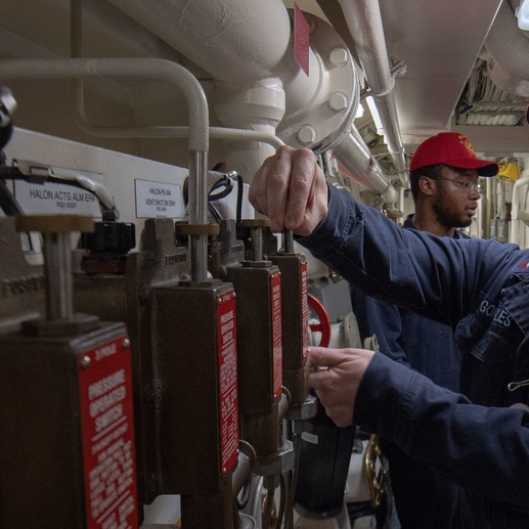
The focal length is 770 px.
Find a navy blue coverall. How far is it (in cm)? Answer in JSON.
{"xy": [411, 474], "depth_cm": 196.3}
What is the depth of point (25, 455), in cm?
53.0
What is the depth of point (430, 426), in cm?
100.6
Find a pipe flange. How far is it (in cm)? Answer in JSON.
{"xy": [325, 94], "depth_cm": 127.7}
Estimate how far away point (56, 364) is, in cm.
52.0
